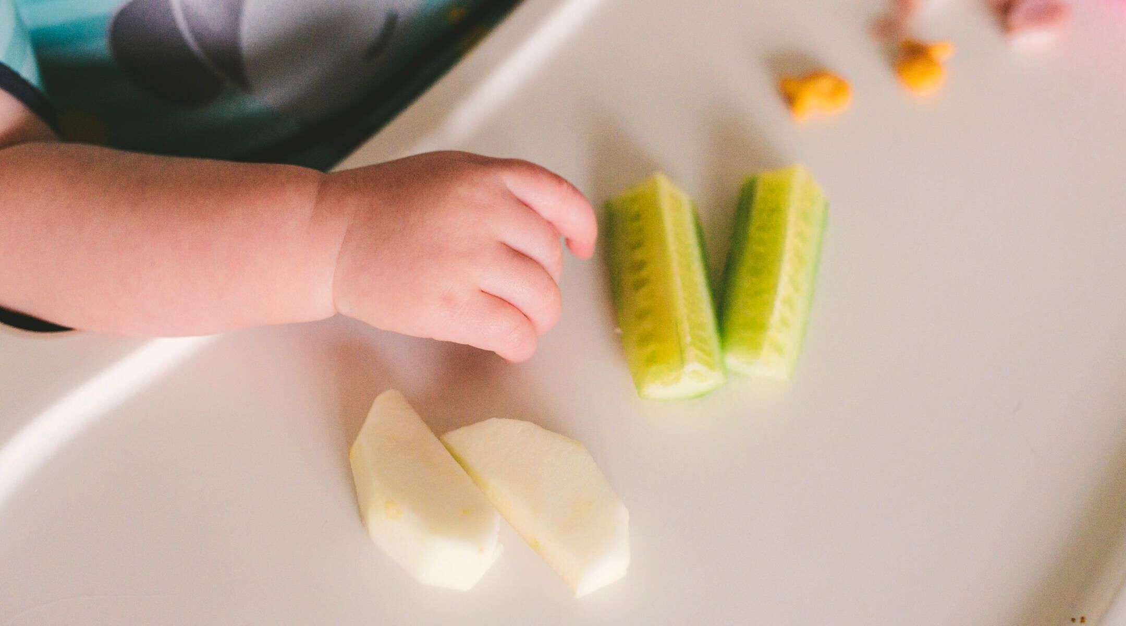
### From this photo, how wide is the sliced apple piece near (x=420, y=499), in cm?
Around 2.8 cm.

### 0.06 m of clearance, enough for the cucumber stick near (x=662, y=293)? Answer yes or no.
Yes.

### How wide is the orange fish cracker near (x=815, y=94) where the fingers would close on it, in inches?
Around 0.5 in.

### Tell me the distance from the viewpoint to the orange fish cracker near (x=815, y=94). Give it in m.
Around 0.341 m.

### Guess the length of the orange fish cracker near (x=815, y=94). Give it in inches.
Around 0.9 in.

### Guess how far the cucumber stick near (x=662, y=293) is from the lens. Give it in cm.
Around 30.4 cm.

